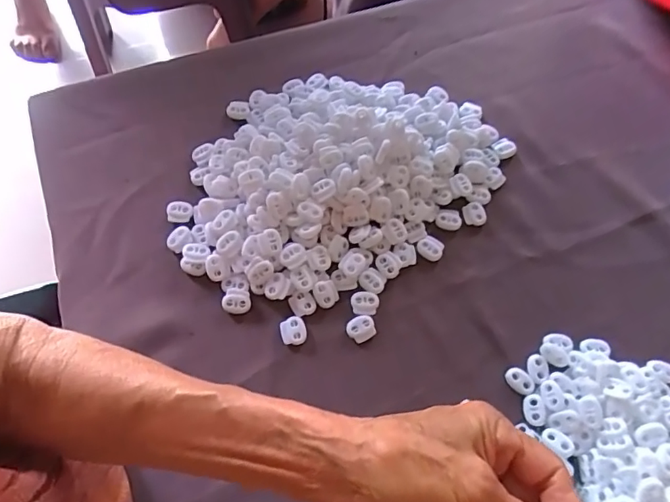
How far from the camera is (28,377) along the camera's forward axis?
264mm

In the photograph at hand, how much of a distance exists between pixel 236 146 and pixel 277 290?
0.462ft

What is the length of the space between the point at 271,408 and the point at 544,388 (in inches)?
9.01

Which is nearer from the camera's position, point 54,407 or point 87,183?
point 54,407

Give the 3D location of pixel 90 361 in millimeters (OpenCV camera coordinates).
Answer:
(-134, 61, 277)

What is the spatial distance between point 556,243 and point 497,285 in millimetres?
68

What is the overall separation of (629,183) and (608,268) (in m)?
0.09

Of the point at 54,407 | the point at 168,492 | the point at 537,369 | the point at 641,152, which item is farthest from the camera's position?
the point at 641,152

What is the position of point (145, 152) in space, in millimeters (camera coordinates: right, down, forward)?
(-174, -90, 463)

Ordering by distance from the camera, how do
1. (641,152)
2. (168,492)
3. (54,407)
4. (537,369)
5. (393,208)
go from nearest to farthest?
(54,407) < (168,492) < (537,369) < (393,208) < (641,152)

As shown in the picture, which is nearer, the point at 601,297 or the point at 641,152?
the point at 601,297

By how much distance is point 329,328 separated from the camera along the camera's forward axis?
0.40 m

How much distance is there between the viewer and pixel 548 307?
40.9 centimetres

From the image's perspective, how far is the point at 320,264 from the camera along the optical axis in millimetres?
411

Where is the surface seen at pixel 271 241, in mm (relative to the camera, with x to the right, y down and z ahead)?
(-51, -8, 410)

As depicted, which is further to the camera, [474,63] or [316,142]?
[474,63]

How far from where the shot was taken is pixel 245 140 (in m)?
0.45

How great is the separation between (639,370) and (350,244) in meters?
0.24

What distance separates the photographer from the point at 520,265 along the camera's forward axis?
0.43 metres

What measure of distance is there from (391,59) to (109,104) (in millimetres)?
279

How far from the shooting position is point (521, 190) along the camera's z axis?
45.7 cm

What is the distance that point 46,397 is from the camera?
26.5cm

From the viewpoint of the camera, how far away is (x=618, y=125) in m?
0.48
